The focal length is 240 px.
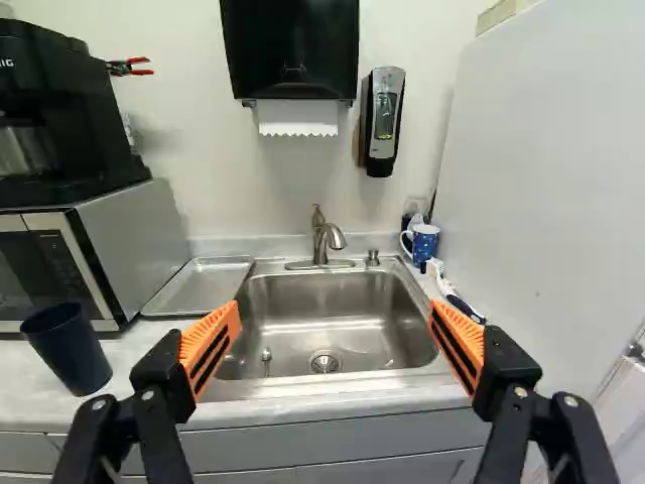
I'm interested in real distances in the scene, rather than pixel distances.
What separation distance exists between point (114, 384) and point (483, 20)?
1243 mm

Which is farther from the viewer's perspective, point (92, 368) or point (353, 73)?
point (353, 73)

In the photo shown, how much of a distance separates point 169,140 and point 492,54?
0.941m

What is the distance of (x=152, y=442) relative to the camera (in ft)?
0.285

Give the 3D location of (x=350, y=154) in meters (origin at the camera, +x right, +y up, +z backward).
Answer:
(0.062, 0.343, -0.837)

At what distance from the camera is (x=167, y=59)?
681 millimetres

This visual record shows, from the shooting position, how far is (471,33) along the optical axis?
0.684 meters

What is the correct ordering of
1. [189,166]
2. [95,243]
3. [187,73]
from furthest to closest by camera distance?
1. [189,166]
2. [187,73]
3. [95,243]

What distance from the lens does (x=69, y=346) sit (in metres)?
0.405

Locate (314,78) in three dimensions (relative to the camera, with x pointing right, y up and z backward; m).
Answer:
(-0.040, 0.402, -0.547)

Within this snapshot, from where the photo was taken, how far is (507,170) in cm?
52.8

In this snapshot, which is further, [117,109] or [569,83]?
[117,109]

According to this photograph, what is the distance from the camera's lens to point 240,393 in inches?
18.21

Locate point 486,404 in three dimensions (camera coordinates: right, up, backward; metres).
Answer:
(0.074, -0.073, -0.115)

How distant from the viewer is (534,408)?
0.327ft

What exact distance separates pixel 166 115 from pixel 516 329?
111.2 cm

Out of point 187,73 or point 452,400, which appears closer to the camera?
point 452,400

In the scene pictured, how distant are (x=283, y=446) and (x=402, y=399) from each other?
0.815ft

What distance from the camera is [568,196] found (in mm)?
395

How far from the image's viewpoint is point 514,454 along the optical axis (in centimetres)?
8.2

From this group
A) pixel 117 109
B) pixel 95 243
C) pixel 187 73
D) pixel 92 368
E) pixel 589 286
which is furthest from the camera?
pixel 187 73

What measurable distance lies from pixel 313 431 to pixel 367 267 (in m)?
0.539

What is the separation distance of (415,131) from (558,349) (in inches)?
27.99
